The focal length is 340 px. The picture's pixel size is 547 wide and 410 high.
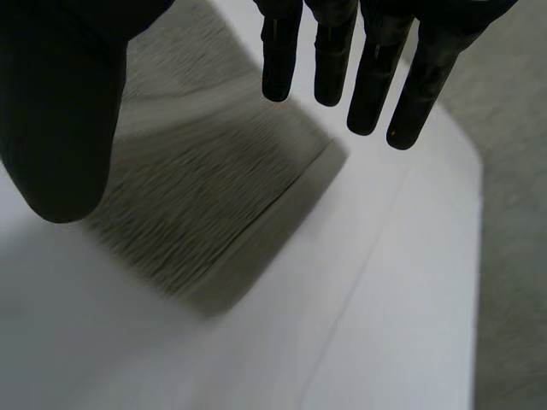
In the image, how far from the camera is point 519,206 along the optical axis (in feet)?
2.046

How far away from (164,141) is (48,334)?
11.2cm

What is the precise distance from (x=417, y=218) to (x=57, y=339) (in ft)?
0.996

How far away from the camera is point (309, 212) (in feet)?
0.782

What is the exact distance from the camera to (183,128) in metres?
0.206

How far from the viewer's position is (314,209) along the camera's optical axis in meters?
0.243

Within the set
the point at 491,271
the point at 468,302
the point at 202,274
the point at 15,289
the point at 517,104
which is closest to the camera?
the point at 15,289

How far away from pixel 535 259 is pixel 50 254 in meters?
0.806

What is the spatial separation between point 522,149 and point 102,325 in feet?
2.251

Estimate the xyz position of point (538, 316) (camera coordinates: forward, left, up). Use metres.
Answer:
(0.707, -0.569, -0.242)

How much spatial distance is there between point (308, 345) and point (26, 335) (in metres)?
0.131

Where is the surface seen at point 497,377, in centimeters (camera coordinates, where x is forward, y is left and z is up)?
(83.4, -56.8, -43.8)

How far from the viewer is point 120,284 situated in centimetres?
14.5

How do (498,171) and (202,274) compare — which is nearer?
(202,274)

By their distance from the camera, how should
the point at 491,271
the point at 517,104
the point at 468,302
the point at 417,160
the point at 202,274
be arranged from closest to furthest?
the point at 202,274, the point at 468,302, the point at 417,160, the point at 517,104, the point at 491,271

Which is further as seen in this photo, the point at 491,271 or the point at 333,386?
the point at 491,271

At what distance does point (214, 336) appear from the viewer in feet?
0.521

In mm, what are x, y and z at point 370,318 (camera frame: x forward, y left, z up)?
(225, -67, -78)

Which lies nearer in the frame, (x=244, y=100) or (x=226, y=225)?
(x=226, y=225)

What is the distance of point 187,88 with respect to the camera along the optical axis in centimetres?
22.4

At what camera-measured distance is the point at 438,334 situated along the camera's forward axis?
0.262 meters

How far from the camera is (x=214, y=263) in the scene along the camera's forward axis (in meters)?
0.176

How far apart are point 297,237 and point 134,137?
0.378ft
